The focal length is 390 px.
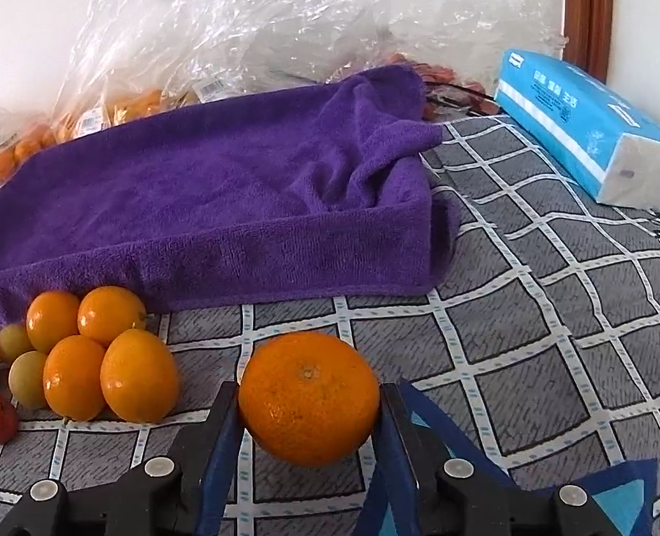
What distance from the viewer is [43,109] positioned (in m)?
0.43

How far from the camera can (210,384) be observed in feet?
0.48

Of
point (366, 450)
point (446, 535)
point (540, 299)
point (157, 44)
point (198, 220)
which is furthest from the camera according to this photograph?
point (157, 44)

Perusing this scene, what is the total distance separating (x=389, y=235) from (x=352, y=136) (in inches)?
5.37

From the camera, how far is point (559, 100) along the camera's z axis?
0.23m

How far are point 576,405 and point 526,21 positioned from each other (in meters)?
0.41

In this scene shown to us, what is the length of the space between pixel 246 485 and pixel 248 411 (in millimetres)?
36

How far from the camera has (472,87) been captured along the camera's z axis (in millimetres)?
352

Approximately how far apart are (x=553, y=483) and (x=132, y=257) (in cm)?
19.1

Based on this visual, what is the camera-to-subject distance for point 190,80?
1.128 ft

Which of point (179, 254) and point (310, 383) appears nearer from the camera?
point (310, 383)

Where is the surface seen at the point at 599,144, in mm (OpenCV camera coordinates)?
(171, -80, 198)

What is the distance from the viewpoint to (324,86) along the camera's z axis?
0.32 metres

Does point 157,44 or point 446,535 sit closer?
point 446,535

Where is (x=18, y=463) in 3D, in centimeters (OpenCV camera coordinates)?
(-13.6, 8.3, 11.6)

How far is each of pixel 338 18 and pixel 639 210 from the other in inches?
11.37

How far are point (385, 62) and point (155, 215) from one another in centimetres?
26.5

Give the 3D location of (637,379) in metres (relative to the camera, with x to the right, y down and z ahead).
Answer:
(0.130, 0.044, 0.123)

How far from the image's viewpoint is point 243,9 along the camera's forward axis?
0.31 metres

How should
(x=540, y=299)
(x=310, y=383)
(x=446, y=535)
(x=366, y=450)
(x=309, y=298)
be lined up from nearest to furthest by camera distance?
(x=446, y=535), (x=310, y=383), (x=366, y=450), (x=540, y=299), (x=309, y=298)

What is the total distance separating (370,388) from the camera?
0.10m

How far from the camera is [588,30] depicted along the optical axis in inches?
15.46

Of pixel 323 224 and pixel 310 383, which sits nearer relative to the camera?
pixel 310 383
